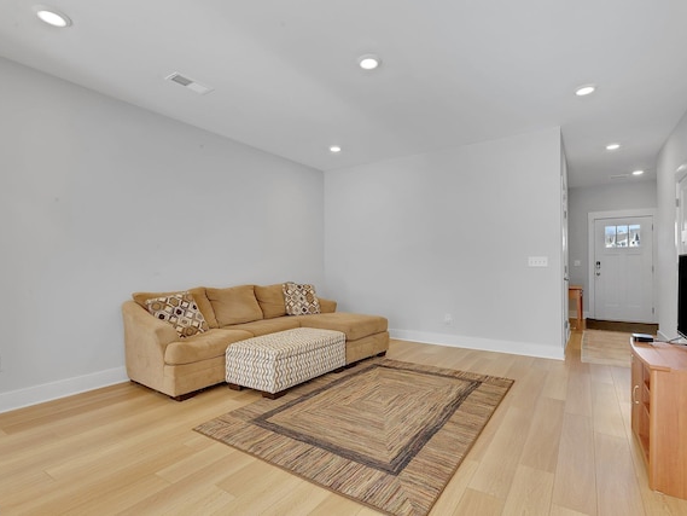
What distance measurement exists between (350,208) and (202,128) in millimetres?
2467

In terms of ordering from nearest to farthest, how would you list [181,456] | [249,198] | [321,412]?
[181,456]
[321,412]
[249,198]

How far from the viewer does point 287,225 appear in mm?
5419

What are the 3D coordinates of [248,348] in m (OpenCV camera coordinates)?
(-0.82, 0.78, 3.13)

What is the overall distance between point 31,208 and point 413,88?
3319mm

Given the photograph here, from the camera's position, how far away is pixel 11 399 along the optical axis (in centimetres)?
282

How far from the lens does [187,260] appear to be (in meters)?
4.07

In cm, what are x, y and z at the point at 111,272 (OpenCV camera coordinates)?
(-216, 14, 344)

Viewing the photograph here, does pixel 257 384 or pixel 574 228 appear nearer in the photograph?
pixel 257 384

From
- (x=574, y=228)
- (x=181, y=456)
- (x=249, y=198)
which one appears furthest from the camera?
(x=574, y=228)

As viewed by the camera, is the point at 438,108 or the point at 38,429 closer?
the point at 38,429

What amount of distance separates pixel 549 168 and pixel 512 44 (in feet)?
6.86

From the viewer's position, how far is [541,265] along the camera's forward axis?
4.22 m

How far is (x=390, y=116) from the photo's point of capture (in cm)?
382

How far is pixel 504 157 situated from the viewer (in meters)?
4.46

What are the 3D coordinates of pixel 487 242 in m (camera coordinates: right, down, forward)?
(1.84, -0.20, 4.61)

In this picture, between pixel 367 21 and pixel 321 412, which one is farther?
pixel 321 412

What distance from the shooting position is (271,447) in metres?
2.21

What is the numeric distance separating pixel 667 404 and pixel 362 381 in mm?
2238

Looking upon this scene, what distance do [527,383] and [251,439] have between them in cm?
247

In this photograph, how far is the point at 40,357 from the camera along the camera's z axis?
299cm

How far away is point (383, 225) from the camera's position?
18.0 feet

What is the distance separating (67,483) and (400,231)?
4392 mm
